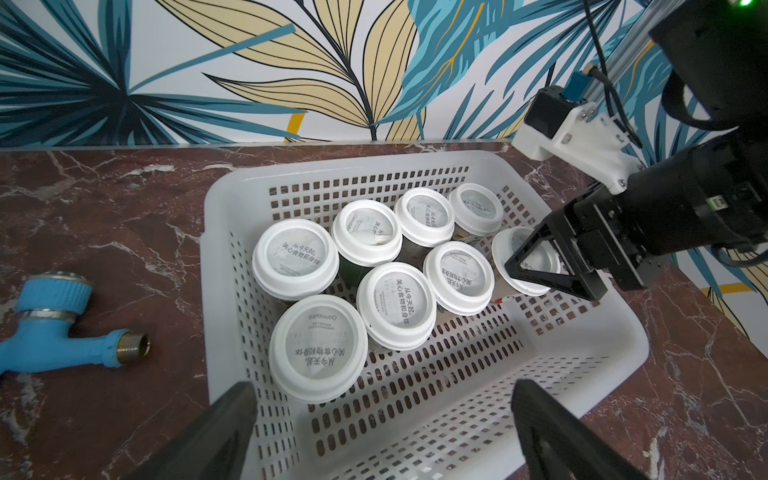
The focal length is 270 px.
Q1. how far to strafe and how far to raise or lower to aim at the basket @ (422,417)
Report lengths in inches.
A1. Right by 1 inch, then down by 7 inches

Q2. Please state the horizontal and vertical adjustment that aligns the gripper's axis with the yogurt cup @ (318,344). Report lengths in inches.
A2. Left by 2 inches; down by 3 inches

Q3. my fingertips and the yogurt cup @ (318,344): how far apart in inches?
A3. About 5 inches

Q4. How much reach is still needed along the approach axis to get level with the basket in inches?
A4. About 4 inches

